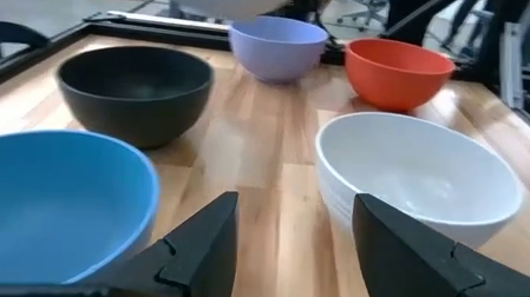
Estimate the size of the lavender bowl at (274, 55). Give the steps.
Real size ≈ 13.0 cm
Edges: (230, 43), (320, 56)
Apparent size = sqrt((320 - 230)^2 + (56 - 43)^2) = 91 px
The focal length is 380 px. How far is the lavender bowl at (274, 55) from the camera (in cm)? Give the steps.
Distance from the camera = focal length * real size / apparent size = 380 * 13.0 / 91 = 54.3 cm
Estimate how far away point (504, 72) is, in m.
0.63
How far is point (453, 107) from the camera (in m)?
0.58
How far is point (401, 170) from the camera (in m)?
0.36
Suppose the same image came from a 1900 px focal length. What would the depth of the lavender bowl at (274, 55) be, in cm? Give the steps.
Distance from the camera = focal length * real size / apparent size = 1900 * 13.0 / 91 = 271.4 cm
